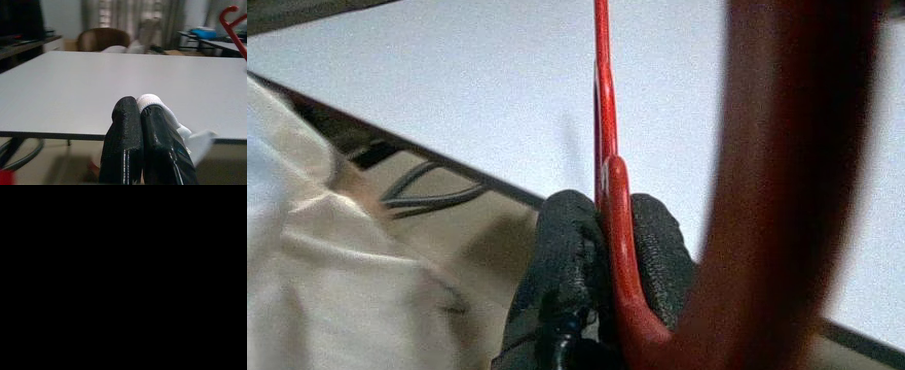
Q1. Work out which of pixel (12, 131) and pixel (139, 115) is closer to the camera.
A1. Pixel (139, 115).

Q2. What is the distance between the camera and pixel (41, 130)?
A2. 11.5 inches.

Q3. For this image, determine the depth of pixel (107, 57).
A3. 32.4 inches.

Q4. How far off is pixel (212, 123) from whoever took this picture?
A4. 12.6 inches.

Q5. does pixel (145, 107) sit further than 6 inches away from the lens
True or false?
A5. False.

